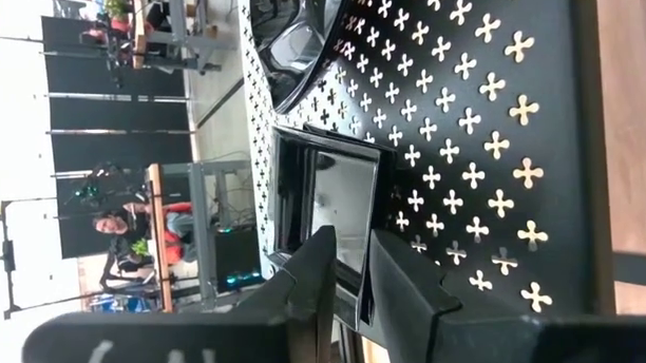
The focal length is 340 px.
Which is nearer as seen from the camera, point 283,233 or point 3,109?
point 283,233

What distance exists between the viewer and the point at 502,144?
3.58 inches

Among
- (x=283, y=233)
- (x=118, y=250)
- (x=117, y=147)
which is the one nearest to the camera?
(x=283, y=233)

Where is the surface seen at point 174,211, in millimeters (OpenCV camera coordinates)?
(-1245, 254, 2871)

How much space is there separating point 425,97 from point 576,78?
0.141ft

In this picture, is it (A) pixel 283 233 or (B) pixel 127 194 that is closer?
(A) pixel 283 233

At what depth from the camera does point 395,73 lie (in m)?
0.123

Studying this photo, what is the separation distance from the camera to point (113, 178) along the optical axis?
10.536 feet

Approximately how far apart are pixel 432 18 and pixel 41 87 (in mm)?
4467

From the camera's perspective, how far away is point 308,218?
15.6 centimetres

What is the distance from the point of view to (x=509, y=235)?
0.092 meters

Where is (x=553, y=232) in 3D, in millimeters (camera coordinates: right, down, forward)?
(57, 13, 83)

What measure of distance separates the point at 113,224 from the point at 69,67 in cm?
193.4

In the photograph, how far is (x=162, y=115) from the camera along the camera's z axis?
174.98 inches

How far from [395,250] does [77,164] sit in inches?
184.44

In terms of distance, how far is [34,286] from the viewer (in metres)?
2.986

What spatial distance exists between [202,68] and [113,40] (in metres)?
0.834

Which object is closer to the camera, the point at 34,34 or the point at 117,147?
the point at 34,34

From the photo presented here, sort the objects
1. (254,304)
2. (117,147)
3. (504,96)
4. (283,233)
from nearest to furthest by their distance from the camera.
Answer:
(254,304) < (504,96) < (283,233) < (117,147)

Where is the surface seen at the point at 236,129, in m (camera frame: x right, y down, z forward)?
(-0.841, -0.510, 3.361)

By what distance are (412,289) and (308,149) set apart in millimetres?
91

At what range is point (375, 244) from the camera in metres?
0.095

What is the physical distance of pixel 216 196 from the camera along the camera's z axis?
3.195 meters
